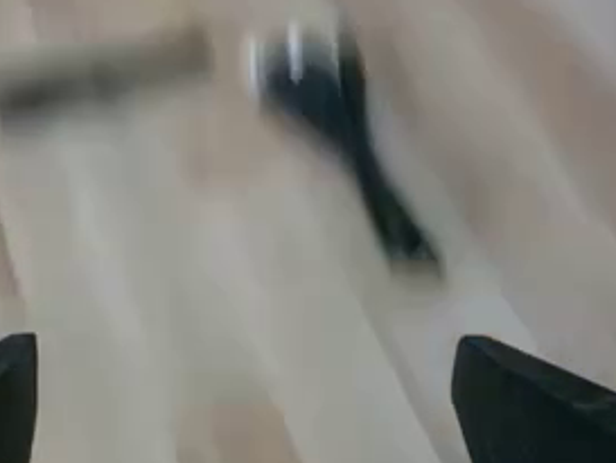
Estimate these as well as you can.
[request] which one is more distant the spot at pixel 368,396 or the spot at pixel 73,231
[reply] spot at pixel 73,231
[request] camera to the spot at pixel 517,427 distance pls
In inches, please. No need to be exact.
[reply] 4
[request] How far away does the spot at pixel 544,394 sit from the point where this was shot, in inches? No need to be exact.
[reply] 4
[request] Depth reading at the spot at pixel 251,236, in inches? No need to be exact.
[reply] 12
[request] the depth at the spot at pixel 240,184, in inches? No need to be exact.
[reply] 13
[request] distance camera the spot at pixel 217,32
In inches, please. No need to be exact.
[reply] 14
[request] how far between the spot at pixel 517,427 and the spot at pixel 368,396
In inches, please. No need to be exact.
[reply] 8
